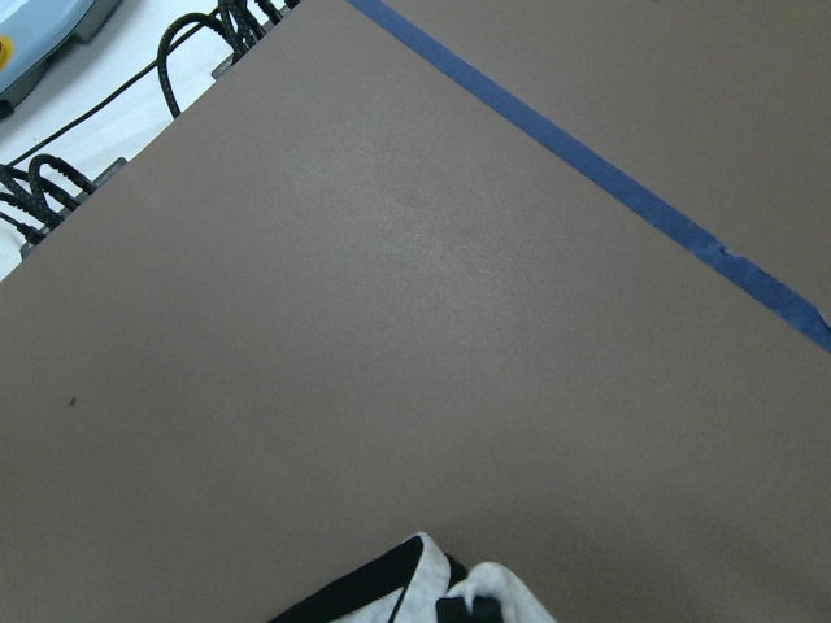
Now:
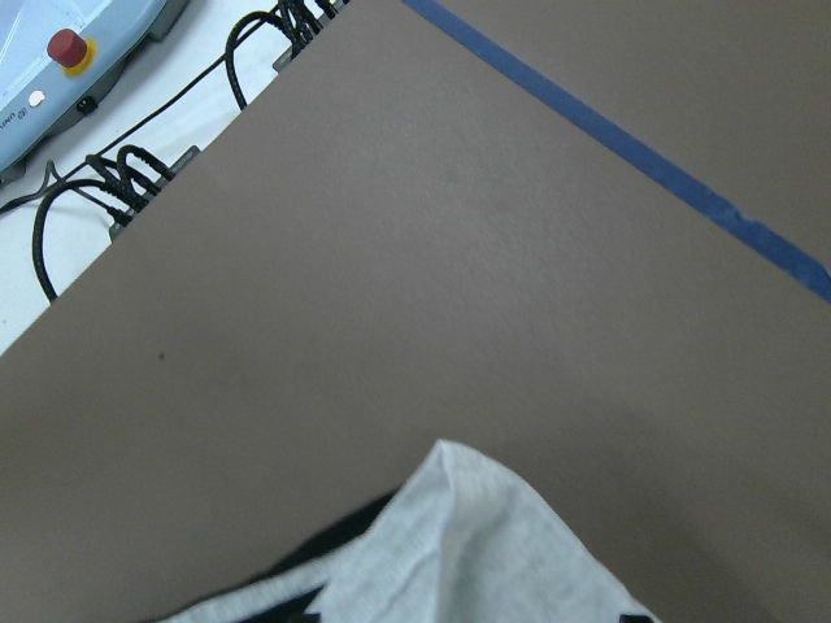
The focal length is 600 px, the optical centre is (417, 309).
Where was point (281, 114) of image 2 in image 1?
[218, 126]
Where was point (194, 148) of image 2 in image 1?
[121, 160]
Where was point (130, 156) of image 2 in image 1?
[45, 167]
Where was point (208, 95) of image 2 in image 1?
[138, 103]
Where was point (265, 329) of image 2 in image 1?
[196, 370]
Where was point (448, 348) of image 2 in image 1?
[409, 394]
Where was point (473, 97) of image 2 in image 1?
[434, 114]
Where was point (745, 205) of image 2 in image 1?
[731, 239]
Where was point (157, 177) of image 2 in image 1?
[78, 191]
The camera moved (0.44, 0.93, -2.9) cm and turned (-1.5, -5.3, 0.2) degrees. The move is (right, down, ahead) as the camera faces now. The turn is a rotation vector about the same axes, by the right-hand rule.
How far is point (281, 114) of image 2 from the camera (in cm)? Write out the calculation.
In image 1: (218, 126)
Lens distortion: small
With the camera's turn undone = (218, 126) rotated by (1.5, 5.3, -0.2) degrees = (276, 114)
Shift in x = 276 - 281 = -5 px, too small to triangulate
Depth ≈ 31.9 cm
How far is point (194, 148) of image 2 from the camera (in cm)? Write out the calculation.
In image 1: (121, 160)
Lens distortion: small
With the camera's turn undone = (121, 160) rotated by (1.5, 5.3, -0.2) degrees = (185, 150)
Shift in x = 185 - 194 = -9 px, too small to triangulate
Depth ≈ 44.8 cm
